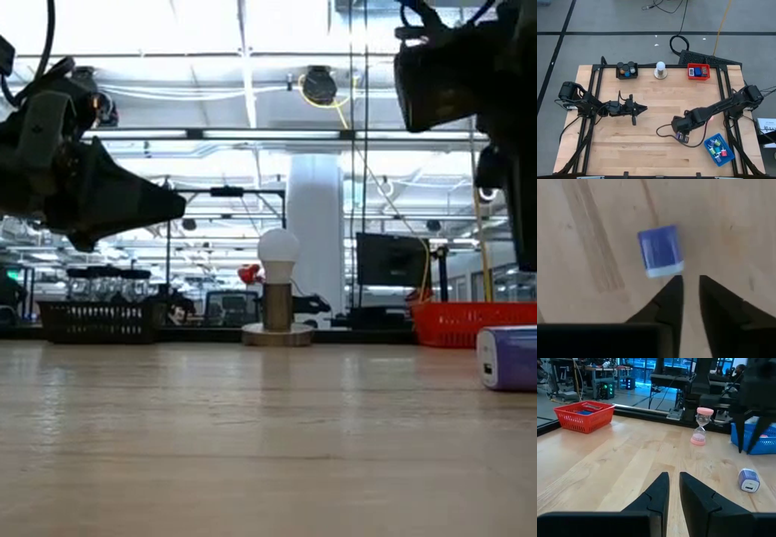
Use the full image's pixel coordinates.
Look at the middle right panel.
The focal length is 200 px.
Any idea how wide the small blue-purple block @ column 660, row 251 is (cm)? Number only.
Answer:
2.6
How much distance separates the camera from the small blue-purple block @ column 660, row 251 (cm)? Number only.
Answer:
13.5
